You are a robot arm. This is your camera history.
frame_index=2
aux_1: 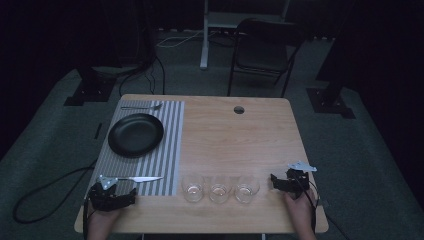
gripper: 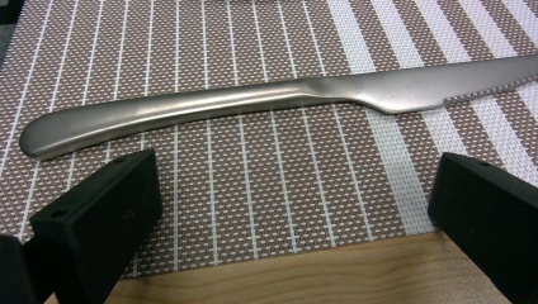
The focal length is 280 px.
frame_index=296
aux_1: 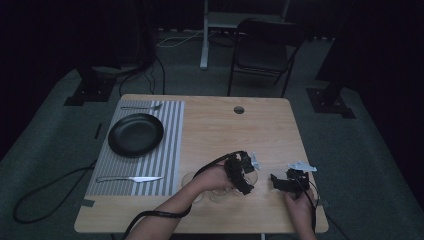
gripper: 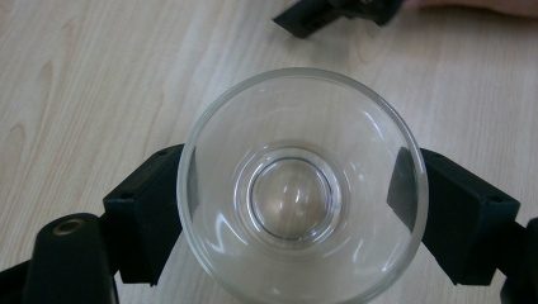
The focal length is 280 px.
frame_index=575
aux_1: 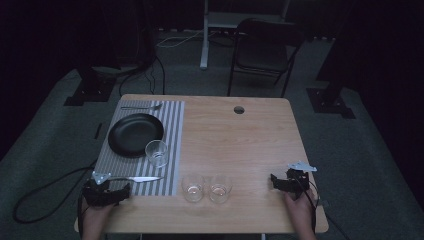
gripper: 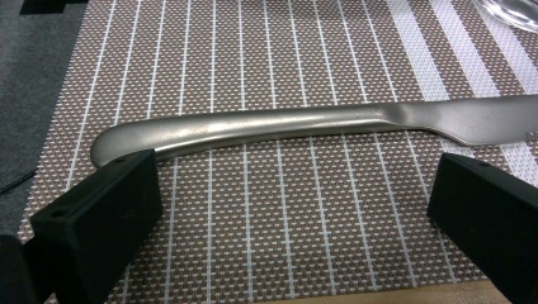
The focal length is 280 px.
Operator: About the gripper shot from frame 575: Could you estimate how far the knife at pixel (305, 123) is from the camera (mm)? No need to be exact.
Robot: 103 mm
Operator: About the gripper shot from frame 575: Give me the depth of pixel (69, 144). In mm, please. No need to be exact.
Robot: 105 mm
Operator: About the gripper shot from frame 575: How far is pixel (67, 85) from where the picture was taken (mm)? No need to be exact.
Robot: 117 mm
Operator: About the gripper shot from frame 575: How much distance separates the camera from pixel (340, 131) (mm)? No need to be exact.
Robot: 105 mm
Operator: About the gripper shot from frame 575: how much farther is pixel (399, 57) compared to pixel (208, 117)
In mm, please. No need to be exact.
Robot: 21 mm
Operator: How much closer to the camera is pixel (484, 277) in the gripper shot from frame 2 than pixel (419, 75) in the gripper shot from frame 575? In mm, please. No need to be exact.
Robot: 35 mm
